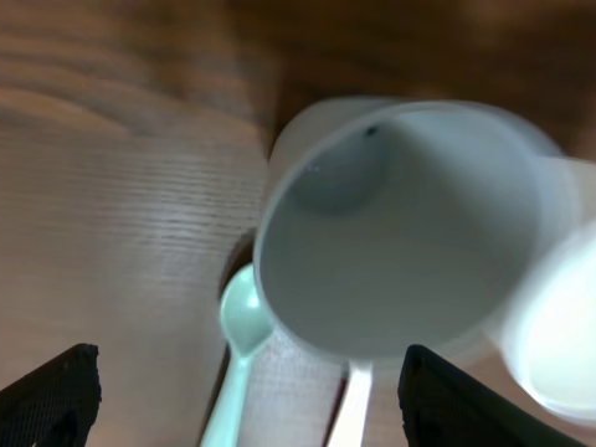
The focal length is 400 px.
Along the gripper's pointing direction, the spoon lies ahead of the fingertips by 9.0 centimetres.
